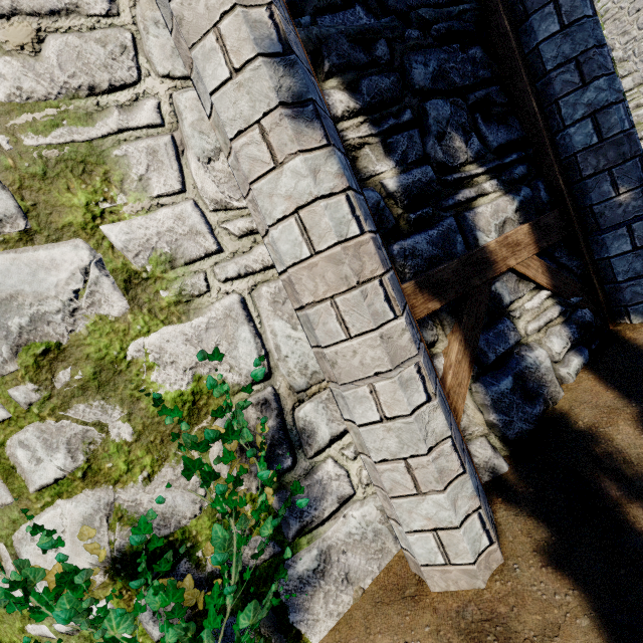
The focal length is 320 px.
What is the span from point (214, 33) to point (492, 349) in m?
2.74

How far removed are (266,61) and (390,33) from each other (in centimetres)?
166

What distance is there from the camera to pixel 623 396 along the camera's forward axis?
2469 mm

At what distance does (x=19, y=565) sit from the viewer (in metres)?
1.36

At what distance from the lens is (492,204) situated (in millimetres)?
2852

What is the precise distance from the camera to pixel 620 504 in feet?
6.19

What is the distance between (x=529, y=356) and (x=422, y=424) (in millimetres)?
1508

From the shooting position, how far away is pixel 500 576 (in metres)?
1.89

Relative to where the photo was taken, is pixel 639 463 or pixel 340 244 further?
pixel 639 463

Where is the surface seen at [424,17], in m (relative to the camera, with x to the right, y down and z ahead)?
(0.87, -2.58, 2.73)

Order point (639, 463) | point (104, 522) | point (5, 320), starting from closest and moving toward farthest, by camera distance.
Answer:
1. point (5, 320)
2. point (104, 522)
3. point (639, 463)

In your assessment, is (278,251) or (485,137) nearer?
(278,251)

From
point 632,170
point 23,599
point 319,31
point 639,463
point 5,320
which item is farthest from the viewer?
point 632,170

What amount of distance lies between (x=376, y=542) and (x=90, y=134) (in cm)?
316

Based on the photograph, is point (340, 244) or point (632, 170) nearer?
point (340, 244)

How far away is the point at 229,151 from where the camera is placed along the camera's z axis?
1833mm

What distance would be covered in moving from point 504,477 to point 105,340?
2843 mm

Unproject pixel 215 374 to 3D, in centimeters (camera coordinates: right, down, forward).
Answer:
(-65, 32, 197)

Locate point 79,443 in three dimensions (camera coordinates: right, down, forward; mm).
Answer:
(-1273, 643, 1693)

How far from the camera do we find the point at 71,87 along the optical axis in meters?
1.78

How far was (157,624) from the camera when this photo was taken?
1781 mm

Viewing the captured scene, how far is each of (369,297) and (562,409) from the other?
2140 millimetres

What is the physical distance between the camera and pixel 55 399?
65.6 inches
